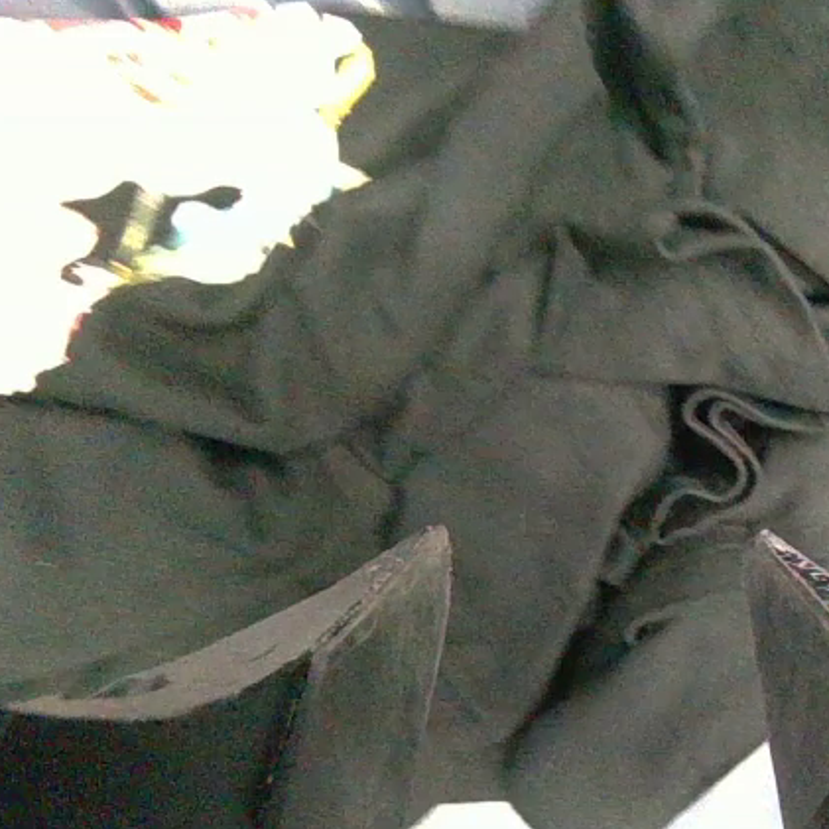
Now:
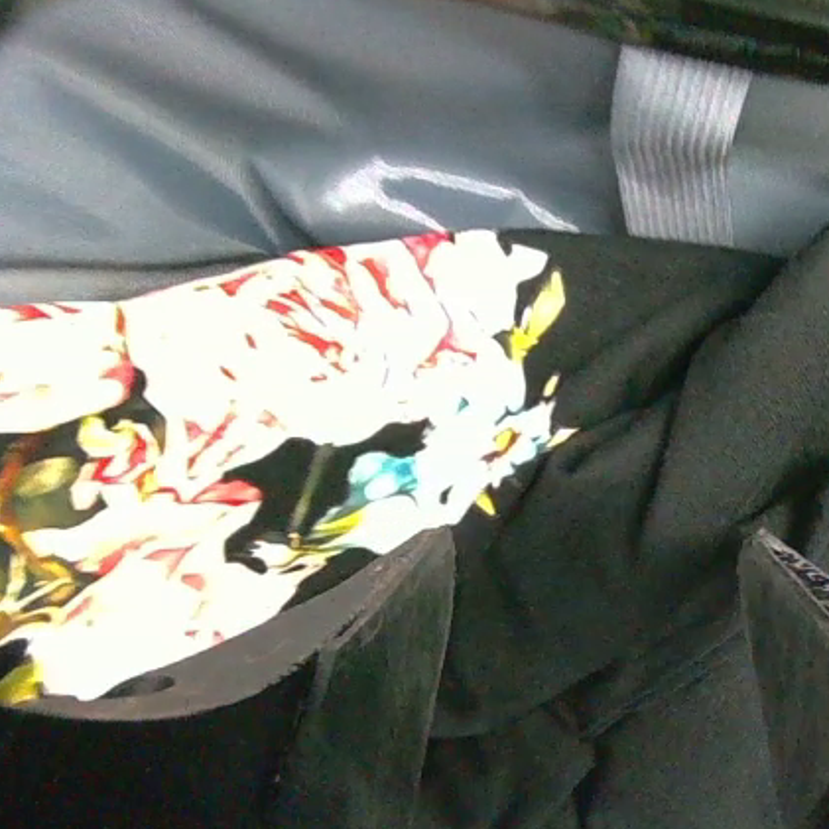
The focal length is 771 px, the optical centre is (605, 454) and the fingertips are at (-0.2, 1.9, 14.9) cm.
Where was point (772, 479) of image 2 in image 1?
[526, 224]
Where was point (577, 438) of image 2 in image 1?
[368, 185]
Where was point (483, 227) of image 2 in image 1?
[300, 0]
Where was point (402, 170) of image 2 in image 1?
out of view
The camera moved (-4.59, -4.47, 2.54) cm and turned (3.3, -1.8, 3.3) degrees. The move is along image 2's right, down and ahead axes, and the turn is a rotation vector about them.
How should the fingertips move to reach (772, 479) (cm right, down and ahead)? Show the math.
Same point in image 1: (526, 224)
Lens distortion: small
With the camera's turn undone = (526, 224) rotated by (-3.3, 1.8, -3.3) degrees = (540, 276)
Parallax in x = 540 - 772 = -232 px
Pixels from centre = 540 - 605 = -65 px
Depth = (focal length · move right - pixels from centre · move ahead) / parallax = (771 · (-4.59) - (-65) · 2.54) / (-232) = (-3538.89 - (-165.1)) / (-232) = -3373.79 / (-232) = 14.5 cm
Right of the camera = (x - centre x) · depth / focal length = (772 - 605) · 14.5 / 771 = 3.1 cm
Down from the camera = (y - centre y) · depth / focal length = (479 - 454) · 14.5 / 771 = 0.5 cm
From the fingertips = (right, down, depth) - fingertips = (3.1, 0.5, 14.5) - (-0.2, 1.9, 14.9) = (3.3, -1.4, -0.4) cm
Is that point where the fingertips would close? maybe
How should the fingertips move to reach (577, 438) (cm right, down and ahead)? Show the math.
Same point in image 1: (368, 185)
Lens distortion: small
With the camera's turn undone = (368, 185) rotated by (-3.3, 1.8, -3.3) degrees = (385, 249)
Parallax in x = 385 - 577 = -192 px
Pixels from centre = 385 - 605 = -220 px
Depth = (focal length · move right - pixels from centre · move ahead) / parallax = (771 · (-4.59) - (-220) · 2.54) / (-192) = (-3538.89 - (-558.8)) / (-192) = -2980.09 / (-192) = 15.5 cm
Right of the camera = (x - centre x) · depth / focal length = (577 - 605) · 15.5 / 771 = -0.6 cm
Down from the camera = (y - centre y) · depth / focal length = (438 - 454) · 15.5 / 771 = -0.3 cm
From the fingertips = (right, down, depth) - fingertips = (-0.6, -0.3, 15.5) - (-0.2, 1.9, 14.9) = (-0.4, -2.2, 0.6) cm
Is that point where the fingertips would close? no
